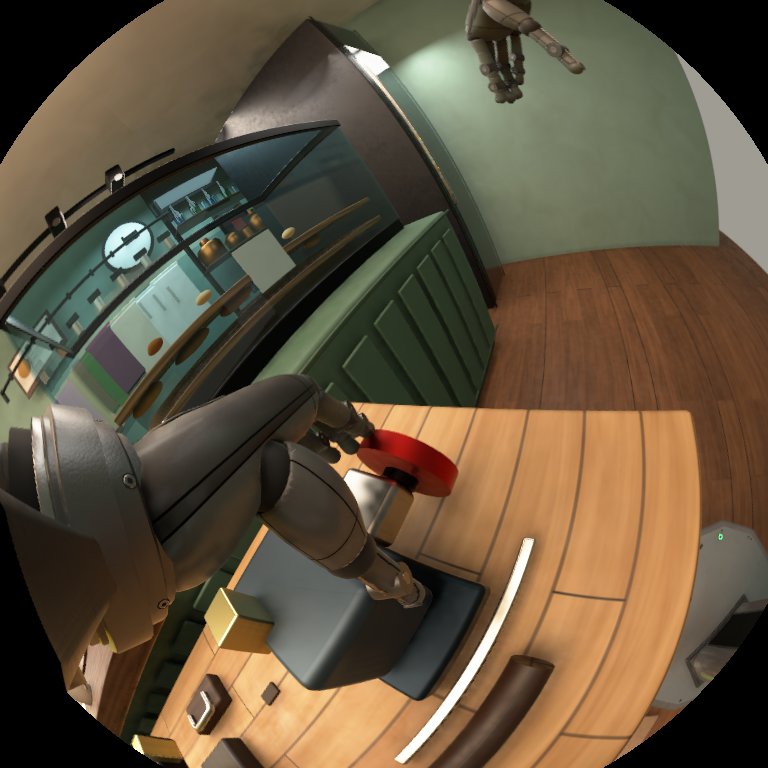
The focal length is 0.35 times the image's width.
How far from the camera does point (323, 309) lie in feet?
2.792

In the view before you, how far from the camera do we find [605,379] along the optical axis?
1057 millimetres

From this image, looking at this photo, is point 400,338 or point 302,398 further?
point 400,338

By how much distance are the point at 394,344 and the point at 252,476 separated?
2.555 ft

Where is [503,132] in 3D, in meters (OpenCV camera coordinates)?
(1.025, -2.157, 1.387)

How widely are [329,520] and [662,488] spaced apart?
322 millimetres

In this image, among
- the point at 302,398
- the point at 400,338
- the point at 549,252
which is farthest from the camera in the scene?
the point at 549,252

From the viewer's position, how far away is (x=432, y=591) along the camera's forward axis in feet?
0.644

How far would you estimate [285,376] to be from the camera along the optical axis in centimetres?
12.4

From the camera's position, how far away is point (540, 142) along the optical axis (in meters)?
1.301

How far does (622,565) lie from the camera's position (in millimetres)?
135

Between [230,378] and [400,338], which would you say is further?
[400,338]

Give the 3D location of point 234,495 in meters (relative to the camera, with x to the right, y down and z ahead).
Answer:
(-0.040, 0.030, 0.059)

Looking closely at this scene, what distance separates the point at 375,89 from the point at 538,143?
1.419 metres

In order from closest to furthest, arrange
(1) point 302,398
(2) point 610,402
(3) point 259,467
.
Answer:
(3) point 259,467
(1) point 302,398
(2) point 610,402

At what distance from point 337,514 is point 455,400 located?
1.156 meters

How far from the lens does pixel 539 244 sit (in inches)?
82.01

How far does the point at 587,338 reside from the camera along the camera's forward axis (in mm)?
1284

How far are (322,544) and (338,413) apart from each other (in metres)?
0.096

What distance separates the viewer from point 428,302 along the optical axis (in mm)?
987

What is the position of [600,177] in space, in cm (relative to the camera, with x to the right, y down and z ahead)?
(185.7, -177.1, 123.5)

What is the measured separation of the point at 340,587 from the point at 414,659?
0.129m

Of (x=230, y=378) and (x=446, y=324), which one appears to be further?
(x=446, y=324)
